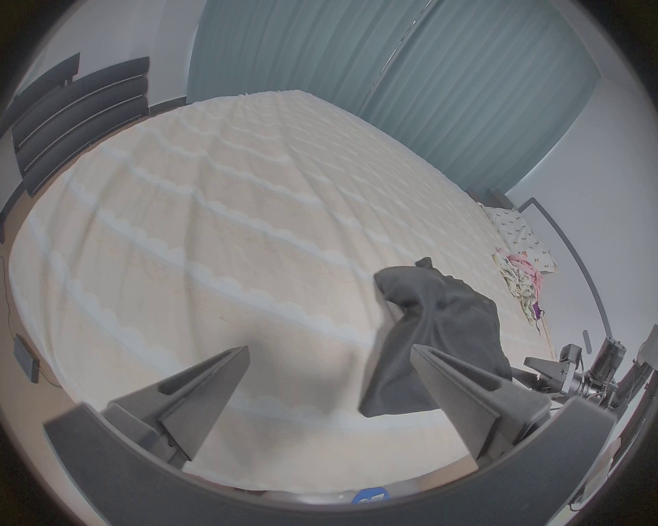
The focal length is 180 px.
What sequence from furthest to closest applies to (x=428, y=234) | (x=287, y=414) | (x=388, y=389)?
(x=428, y=234) → (x=388, y=389) → (x=287, y=414)

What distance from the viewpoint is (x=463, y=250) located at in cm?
41.2

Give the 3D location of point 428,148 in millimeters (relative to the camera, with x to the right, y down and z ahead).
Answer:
(864, -990, 1243)

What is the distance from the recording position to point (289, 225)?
199mm

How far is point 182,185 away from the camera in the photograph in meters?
0.16

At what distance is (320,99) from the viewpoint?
0.85 metres

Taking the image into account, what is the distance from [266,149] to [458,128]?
5.532 ft

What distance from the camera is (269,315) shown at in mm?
138

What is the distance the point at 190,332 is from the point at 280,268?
94mm

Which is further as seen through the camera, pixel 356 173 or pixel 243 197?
pixel 356 173

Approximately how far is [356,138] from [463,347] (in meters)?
0.67

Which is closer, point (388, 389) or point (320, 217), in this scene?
point (388, 389)

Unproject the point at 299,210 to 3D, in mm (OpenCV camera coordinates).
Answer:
(-36, -66, 219)

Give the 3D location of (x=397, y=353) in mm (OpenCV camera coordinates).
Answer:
(62, 82, 144)

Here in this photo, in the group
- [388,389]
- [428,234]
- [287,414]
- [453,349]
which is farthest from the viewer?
[428,234]

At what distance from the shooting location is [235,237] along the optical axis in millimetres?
162

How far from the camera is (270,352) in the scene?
0.12m

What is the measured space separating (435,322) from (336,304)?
117mm

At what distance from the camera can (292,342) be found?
134 mm

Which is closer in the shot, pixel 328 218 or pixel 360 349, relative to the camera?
pixel 360 349

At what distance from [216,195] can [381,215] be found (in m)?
0.25

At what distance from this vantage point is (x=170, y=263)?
0.12 metres

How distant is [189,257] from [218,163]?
15.7 cm
